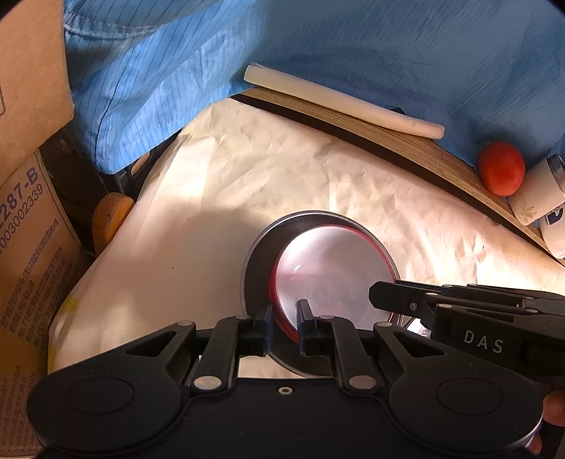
Depth to the point at <197, 218>, please. (Unit: mm) -> 229 millimeters
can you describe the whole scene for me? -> a black gripper reaches in over a surface covered with tan paper, where a white bowl or cup with a red rim sits tilted on a dark round plate. behind it there's a wooden board with a pale stick lying on it, plus a round red object and some white containers off to the right. blue cloth hangs at the back and there's cardboard on the left.
What depth does the camera see the long white stick at <338, 99> at (mm)? -> 233 millimeters
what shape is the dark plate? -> it's round.
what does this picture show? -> it shows a black gripper at a white, red-rimmed dish on a dark plate, on a paper-covered work surface with blue cloth behind.
